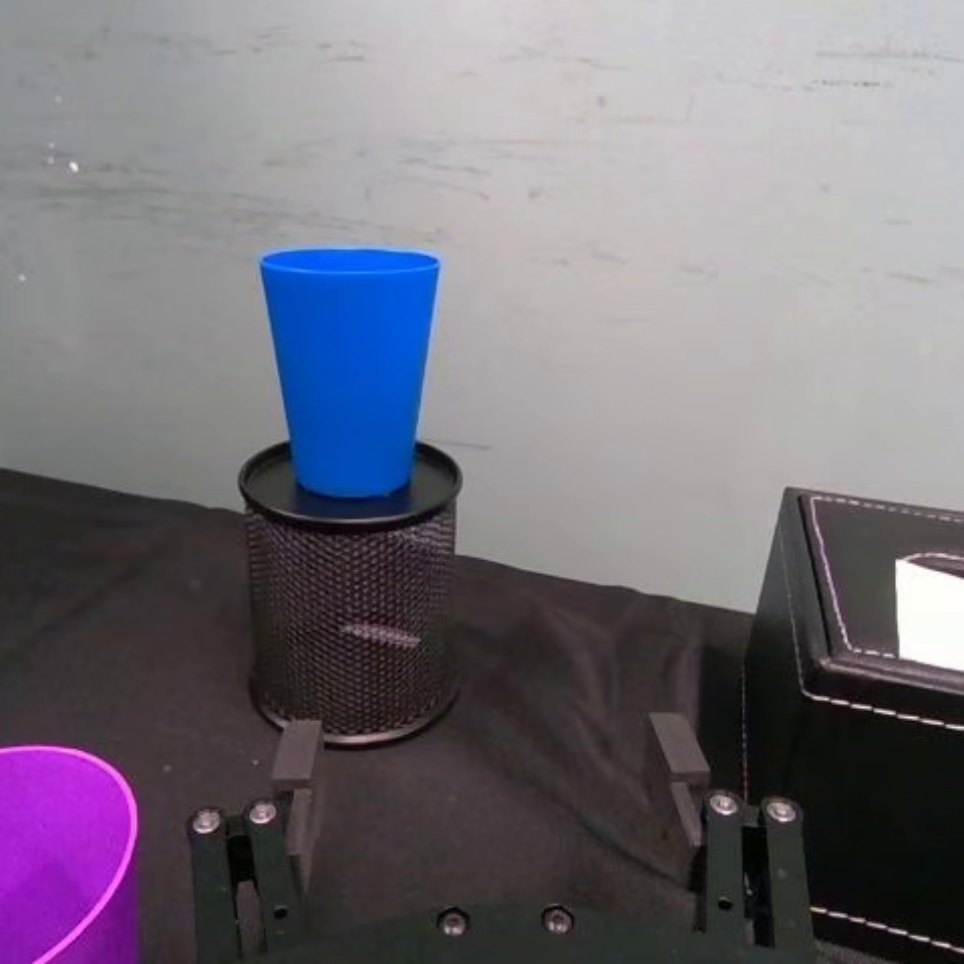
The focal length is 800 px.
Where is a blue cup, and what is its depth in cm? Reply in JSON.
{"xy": [351, 310], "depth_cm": 25.1}
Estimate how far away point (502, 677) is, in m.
0.344
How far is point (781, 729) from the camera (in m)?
0.229
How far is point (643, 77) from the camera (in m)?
0.588
